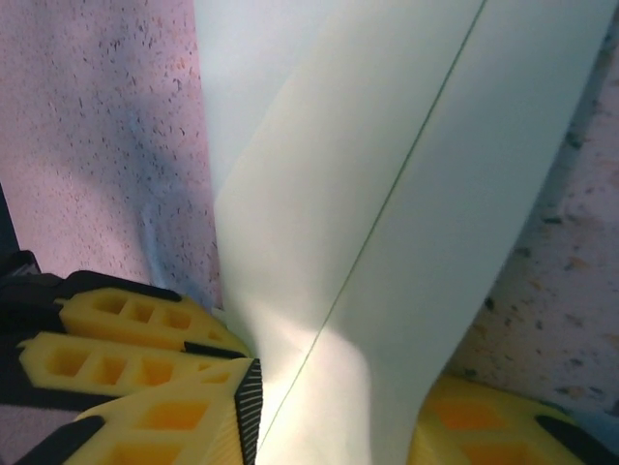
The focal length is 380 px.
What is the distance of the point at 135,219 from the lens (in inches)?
7.23

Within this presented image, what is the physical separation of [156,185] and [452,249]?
0.420 ft

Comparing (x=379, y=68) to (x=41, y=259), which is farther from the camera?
(x=41, y=259)

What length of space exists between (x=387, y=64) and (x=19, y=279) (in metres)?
0.132

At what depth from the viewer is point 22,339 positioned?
0.344ft

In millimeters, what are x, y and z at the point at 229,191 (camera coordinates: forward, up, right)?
(120, 14, -26)

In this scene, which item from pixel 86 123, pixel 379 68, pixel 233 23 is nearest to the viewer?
pixel 379 68

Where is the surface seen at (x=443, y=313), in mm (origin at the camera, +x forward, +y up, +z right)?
(76, -16, 27)

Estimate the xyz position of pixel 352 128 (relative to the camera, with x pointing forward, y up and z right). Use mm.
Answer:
(81, 23, 9)

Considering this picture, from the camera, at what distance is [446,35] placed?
6.3 centimetres

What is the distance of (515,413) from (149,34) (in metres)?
0.152

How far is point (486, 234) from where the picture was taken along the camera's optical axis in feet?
0.220

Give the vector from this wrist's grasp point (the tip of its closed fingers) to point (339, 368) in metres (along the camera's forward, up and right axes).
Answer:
(0.009, -0.001, 0.006)

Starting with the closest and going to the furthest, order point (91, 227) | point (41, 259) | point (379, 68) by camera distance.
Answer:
point (379, 68) → point (91, 227) → point (41, 259)

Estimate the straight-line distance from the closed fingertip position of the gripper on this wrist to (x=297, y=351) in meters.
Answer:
0.020

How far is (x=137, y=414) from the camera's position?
6.4cm

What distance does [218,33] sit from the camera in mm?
105

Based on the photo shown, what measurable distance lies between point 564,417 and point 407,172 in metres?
0.050

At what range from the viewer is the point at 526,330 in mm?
66

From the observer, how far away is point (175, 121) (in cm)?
13.4

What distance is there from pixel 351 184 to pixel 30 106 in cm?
30.0

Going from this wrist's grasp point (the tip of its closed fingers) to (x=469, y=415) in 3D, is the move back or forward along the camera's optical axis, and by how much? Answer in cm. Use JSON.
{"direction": "back", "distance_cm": 2.5}

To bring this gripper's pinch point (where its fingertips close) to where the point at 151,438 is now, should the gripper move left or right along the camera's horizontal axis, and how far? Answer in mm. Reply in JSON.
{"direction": "left", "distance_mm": 26}

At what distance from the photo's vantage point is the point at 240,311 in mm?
129

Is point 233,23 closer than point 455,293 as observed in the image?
No

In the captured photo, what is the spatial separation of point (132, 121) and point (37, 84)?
0.487 ft

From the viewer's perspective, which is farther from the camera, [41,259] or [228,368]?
[41,259]
